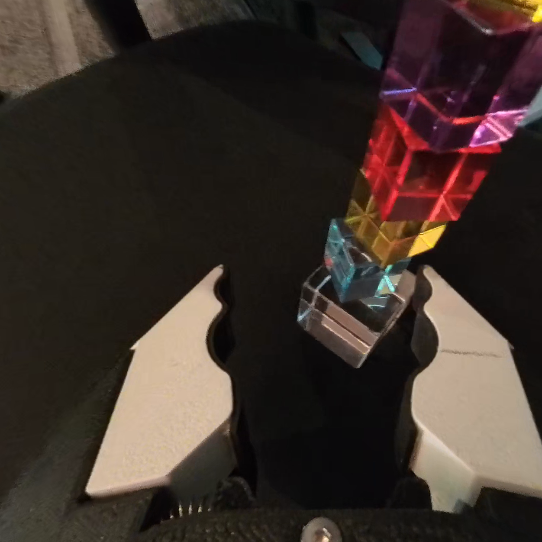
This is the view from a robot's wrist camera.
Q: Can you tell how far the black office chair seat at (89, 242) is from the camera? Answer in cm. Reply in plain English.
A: The black office chair seat at (89, 242) has a depth from the camera of 20.1 centimetres.
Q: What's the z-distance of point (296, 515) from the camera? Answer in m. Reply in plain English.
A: The camera is separated from point (296, 515) by 0.050 metres.
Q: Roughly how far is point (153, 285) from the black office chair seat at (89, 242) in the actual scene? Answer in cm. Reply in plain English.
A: Straight-line distance, point (153, 285) to the black office chair seat at (89, 242): 4.2 centimetres.
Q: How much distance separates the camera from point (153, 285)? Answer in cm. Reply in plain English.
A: The depth of point (153, 285) is 18.9 centimetres.
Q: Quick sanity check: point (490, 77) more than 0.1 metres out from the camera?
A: No
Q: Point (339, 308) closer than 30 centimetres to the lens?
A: Yes
